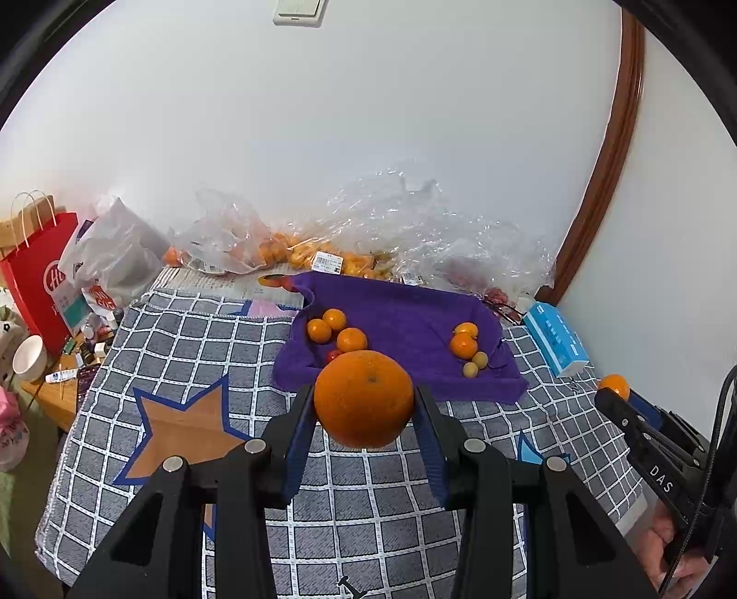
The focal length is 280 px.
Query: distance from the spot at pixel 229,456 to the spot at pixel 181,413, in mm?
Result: About 260 millimeters apart.
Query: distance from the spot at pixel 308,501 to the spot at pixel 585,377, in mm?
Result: About 605 millimeters apart.
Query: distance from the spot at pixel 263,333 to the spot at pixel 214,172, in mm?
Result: About 363 millimeters apart.
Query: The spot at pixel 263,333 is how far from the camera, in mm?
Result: The spot at pixel 263,333 sits about 385 millimeters away.
